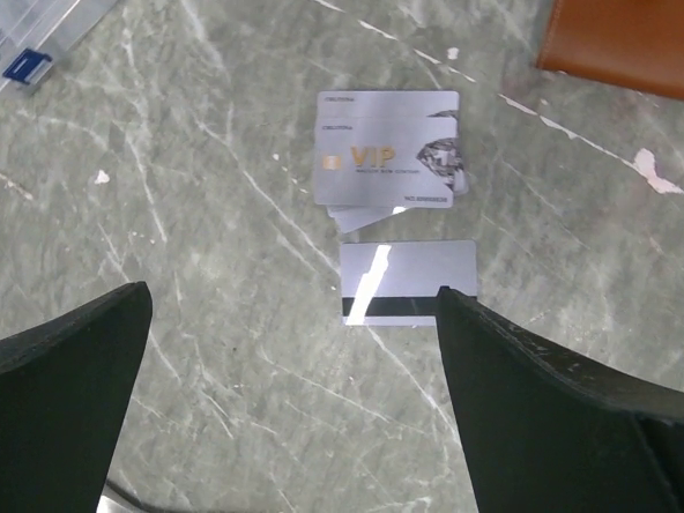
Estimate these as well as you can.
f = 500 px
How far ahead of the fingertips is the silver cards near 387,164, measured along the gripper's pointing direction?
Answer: 14.9 cm
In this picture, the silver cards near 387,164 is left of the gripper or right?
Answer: right
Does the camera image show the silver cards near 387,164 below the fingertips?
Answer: no
